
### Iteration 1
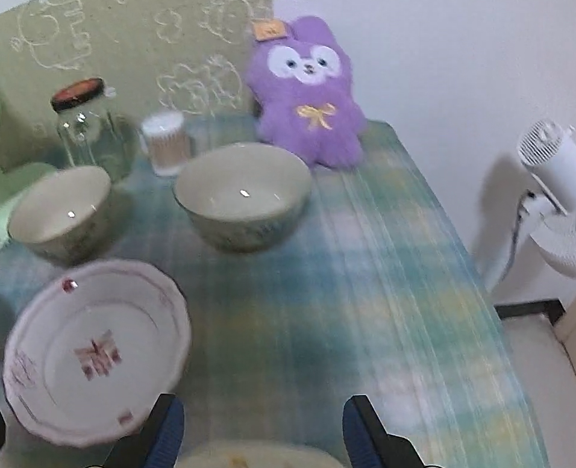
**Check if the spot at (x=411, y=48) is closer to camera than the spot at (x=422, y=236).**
No

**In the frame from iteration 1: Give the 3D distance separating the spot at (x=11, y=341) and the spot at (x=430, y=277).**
0.399 m

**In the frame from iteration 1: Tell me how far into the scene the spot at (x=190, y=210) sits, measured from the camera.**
0.308 m


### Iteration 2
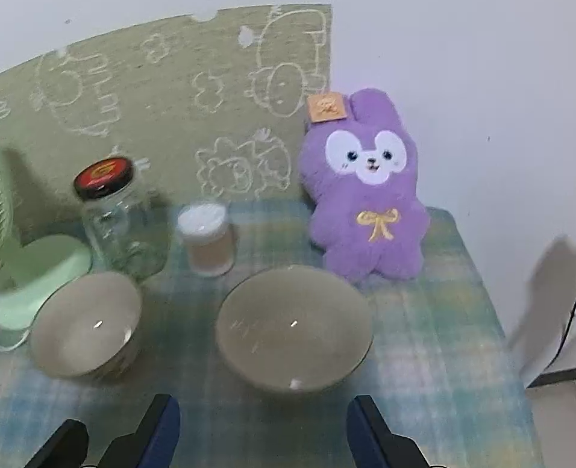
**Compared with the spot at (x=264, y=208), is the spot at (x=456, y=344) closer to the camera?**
Yes

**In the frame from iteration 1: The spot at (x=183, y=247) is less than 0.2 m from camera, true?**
No

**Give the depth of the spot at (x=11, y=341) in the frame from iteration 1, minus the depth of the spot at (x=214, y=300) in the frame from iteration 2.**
-0.150 m


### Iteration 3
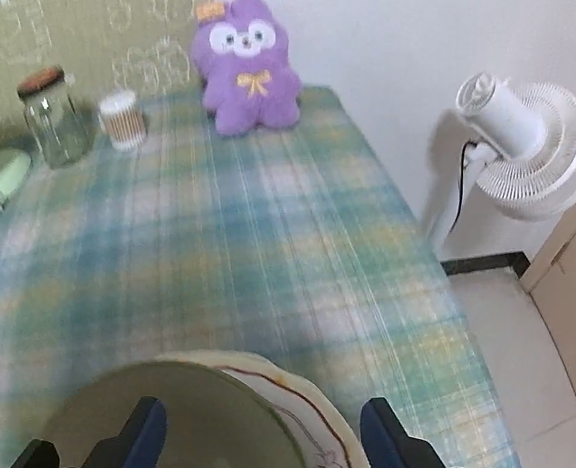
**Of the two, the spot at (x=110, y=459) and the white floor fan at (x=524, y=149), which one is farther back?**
The white floor fan at (x=524, y=149)

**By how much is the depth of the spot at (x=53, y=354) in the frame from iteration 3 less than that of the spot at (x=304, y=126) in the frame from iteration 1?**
0.158 m

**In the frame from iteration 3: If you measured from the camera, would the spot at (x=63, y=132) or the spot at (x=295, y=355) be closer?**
The spot at (x=295, y=355)

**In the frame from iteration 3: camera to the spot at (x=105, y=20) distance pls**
0.460 m

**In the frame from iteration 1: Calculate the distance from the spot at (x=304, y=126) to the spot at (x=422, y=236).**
0.185 m

